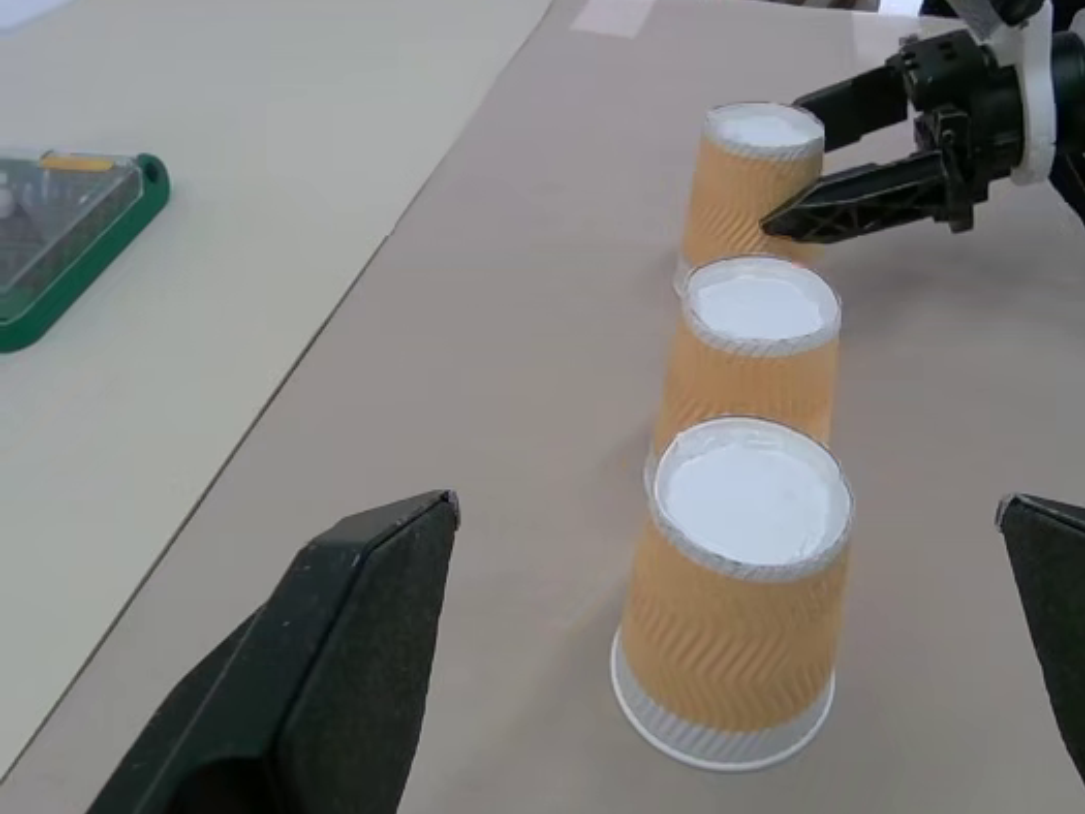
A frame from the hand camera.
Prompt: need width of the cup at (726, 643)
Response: around 5.4 centimeters

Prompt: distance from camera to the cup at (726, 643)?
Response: around 19.8 centimeters

